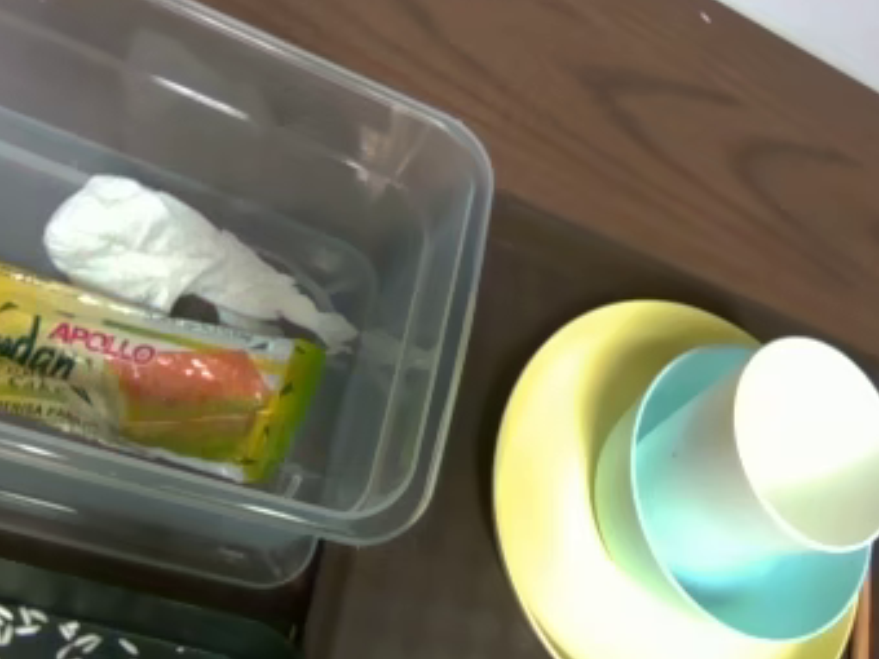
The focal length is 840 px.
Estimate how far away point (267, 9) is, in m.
0.364
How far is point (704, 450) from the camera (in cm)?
29.2
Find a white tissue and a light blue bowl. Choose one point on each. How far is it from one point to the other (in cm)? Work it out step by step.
White tissue: at (182, 254), depth: about 28.2 cm
Light blue bowl: at (740, 593), depth: about 33.3 cm
Gap in the image plane: about 24.0 cm
Depth gap = 33.3 - 28.2 = 5.1 cm
Straight-line distance = sqrt(gap in the image plane^2 + depth gap^2) = sqrt(24.0^2 + 5.1^2) = 24.5 cm
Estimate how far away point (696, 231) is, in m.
0.428
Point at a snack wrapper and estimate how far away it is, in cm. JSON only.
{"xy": [89, 350], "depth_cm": 26.9}
